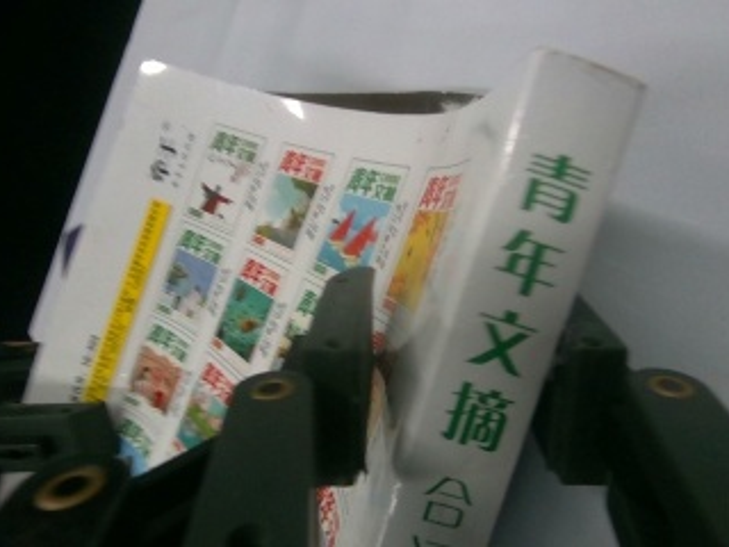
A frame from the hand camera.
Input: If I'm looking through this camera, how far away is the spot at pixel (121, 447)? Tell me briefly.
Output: I'd say 194 millimeters.
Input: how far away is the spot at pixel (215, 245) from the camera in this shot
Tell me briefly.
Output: The spot at pixel (215, 245) sits about 189 millimeters away.
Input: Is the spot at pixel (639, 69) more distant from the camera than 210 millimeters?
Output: no
